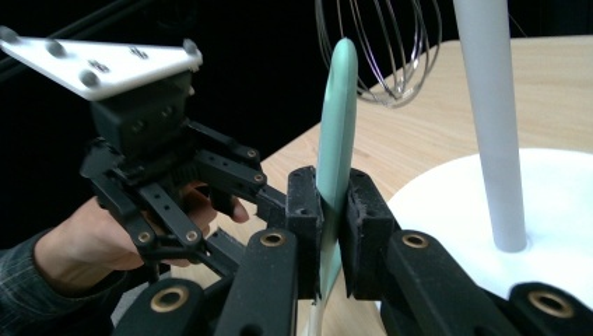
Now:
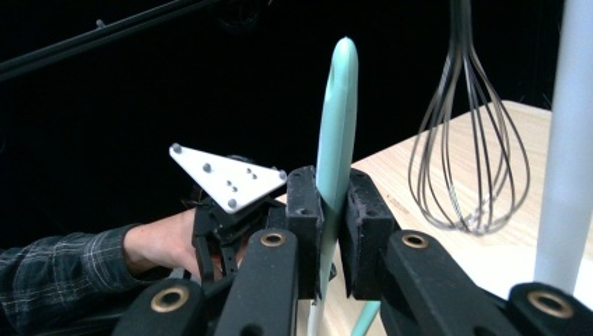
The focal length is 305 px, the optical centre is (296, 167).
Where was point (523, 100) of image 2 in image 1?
hidden
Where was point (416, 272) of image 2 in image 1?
on the gripper
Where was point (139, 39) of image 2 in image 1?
hidden
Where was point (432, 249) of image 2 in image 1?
on the gripper
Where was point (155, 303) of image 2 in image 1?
on the gripper
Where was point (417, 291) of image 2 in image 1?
on the gripper
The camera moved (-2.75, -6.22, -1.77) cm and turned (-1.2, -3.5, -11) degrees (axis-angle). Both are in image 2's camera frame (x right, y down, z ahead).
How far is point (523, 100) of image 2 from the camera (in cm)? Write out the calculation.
Match in image 1: hidden, so can't triangulate
Depth by eye ≈ 125.5 cm
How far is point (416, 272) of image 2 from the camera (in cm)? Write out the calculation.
Match in image 1: it moves with the camera, so can't triangulate
Depth by eye ≈ 6.0 cm
